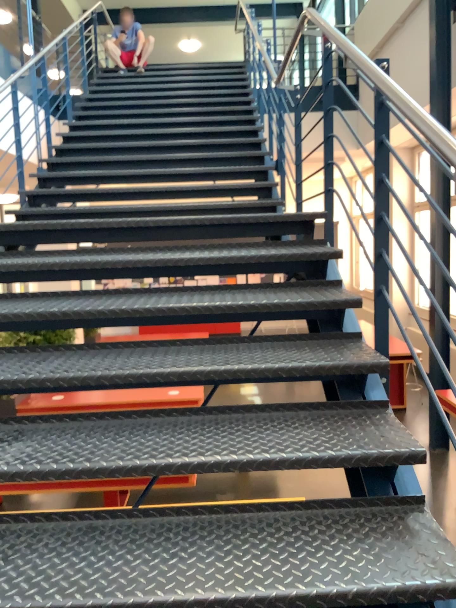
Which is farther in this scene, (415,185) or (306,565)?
(415,185)

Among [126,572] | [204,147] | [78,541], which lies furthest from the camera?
[204,147]

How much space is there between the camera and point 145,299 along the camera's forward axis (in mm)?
2092

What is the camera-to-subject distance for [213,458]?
1.39 m

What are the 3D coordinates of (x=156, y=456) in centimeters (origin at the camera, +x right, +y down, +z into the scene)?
(-19, 43, 139)

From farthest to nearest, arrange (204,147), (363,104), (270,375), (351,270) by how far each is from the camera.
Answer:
(204,147)
(351,270)
(363,104)
(270,375)

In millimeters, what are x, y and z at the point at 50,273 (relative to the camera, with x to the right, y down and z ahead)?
(-786, -107, 2266)

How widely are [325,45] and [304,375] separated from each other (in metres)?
1.80

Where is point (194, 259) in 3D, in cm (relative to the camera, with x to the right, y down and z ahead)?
(-15, -18, 239)

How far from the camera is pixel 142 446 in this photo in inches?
57.1

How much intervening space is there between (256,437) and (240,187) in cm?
309

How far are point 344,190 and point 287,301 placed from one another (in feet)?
2.18

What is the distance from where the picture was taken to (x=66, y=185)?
439 centimetres

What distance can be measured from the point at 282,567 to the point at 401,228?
1086 millimetres

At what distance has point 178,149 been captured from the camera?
16.1ft

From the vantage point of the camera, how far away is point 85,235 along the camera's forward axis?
250 centimetres

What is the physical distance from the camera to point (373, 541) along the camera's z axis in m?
1.25

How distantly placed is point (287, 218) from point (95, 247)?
99 centimetres

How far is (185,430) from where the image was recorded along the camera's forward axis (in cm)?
155

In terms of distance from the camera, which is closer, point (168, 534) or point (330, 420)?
point (168, 534)

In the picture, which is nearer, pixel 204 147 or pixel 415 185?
pixel 415 185

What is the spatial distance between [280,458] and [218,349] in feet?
1.64

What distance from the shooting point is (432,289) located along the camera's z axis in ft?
4.59
